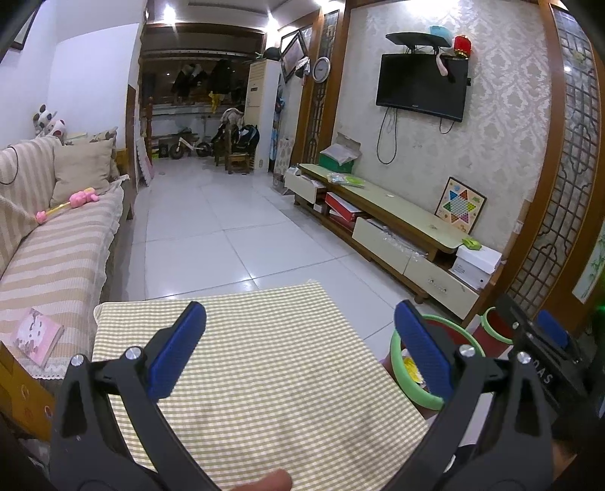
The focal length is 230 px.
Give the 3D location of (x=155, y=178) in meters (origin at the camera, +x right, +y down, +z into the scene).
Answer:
(-1.924, -0.775, 2.569)

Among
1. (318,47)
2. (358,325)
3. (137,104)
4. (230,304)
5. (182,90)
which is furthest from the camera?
(182,90)

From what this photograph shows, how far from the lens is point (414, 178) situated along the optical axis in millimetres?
1539

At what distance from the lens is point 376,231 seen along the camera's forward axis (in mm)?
1438

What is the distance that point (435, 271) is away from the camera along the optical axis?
1.12 metres

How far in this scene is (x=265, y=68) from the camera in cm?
249.1

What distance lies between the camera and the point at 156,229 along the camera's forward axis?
1.51m

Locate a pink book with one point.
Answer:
[36, 336]

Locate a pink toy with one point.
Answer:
(76, 200)

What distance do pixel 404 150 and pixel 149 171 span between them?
115.20 inches

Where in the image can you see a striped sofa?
(57,249)

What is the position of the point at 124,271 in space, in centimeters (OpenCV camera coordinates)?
(-103.3, 20.0, 105.7)

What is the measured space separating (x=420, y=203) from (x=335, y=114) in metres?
1.27

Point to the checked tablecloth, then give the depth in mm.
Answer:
(265, 378), 334 mm

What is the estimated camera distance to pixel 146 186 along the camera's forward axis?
7.531 ft

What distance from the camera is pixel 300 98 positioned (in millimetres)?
2553

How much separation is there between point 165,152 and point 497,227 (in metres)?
4.72

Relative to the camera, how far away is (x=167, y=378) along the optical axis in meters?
0.06

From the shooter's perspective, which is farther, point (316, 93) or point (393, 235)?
point (316, 93)

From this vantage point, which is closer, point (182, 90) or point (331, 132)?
point (331, 132)

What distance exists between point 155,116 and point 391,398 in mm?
4791
